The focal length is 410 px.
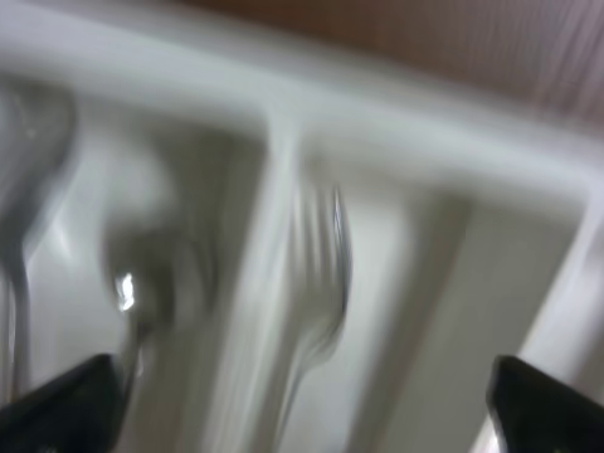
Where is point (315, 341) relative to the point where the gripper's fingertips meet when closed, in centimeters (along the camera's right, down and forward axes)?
(0.7, 1.9, 9.6)

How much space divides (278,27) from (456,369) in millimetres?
174

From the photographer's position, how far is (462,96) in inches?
6.41

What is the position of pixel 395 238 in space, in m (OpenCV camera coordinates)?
(0.041, 0.005, 0.178)

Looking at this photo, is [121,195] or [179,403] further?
[179,403]

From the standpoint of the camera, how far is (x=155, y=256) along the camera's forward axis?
17.2 centimetres

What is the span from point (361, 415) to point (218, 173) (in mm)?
141

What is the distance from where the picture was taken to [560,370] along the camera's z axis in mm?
206

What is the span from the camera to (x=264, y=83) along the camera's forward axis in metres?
0.155

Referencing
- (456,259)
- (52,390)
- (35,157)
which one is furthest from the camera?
(456,259)

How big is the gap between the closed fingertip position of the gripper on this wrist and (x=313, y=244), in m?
0.086

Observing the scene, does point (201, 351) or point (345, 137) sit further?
point (201, 351)

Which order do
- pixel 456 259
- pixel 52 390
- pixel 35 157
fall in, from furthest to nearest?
pixel 456 259 → pixel 35 157 → pixel 52 390

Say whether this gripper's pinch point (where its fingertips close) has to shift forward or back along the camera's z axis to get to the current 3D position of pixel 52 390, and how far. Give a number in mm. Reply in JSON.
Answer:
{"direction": "back", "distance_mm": 22}

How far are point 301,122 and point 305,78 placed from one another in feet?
0.054

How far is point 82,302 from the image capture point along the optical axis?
0.176m

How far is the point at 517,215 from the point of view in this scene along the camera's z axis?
0.589 ft

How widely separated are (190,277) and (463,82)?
13.8 cm

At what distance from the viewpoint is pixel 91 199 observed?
162 mm

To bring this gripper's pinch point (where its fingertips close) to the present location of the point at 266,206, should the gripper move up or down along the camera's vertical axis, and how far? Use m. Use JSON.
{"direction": "up", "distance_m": 0.043}

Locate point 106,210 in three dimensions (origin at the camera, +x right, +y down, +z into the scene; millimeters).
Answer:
(-79, -6, 164)

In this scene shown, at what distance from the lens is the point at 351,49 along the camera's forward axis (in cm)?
15.5

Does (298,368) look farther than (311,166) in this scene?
Yes

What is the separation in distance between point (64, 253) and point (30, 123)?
0.053 m

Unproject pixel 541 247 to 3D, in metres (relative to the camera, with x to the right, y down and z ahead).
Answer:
(0.109, 0.009, 0.185)

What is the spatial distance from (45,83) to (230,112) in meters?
0.067

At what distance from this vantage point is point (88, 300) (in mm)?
175
